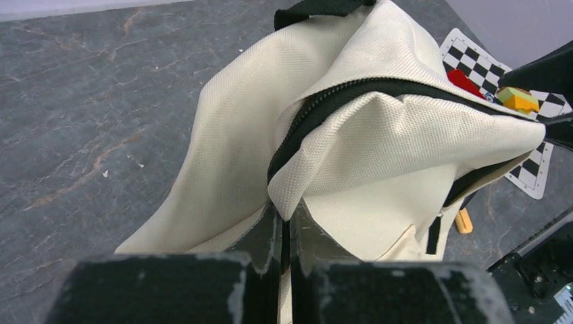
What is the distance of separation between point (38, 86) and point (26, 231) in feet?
0.739

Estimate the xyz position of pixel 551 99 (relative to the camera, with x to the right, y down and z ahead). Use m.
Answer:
(0.628, -0.153, 0.697)

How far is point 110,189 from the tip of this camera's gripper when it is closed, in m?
0.360

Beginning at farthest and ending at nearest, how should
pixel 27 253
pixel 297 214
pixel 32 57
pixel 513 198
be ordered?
pixel 513 198
pixel 32 57
pixel 27 253
pixel 297 214

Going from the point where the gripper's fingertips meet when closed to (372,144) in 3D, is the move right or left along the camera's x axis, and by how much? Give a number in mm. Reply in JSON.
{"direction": "right", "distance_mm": 34}

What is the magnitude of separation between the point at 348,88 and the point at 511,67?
89.0 centimetres

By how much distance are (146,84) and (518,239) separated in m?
0.717

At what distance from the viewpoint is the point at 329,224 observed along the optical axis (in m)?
0.169

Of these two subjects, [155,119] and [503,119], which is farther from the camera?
[155,119]

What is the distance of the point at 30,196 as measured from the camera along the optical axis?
1.246 ft

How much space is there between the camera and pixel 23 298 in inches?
13.23

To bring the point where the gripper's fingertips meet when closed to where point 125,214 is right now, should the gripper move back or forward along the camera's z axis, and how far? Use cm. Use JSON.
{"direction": "forward", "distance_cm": 24.8}

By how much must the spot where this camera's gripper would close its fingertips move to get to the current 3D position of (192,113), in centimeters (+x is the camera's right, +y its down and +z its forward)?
(-16.1, -10.2, 33.5)

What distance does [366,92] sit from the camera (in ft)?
0.344

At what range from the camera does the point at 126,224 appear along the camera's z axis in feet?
1.286

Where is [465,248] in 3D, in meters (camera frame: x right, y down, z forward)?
(0.301, 0.147, 0.499)

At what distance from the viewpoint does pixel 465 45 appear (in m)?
0.746

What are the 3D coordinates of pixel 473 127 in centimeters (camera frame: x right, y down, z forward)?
(7.4, -1.4, 11.7)

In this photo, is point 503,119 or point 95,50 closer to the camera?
point 503,119

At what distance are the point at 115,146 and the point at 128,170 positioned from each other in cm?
4.5

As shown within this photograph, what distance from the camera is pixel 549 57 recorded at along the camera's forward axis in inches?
12.78

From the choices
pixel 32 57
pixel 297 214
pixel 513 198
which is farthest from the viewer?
pixel 513 198

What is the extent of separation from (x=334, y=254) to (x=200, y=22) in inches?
23.96

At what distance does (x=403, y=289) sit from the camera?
0.031 metres

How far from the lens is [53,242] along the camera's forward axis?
0.365 m

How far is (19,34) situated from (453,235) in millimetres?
797

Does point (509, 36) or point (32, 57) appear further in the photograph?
point (509, 36)
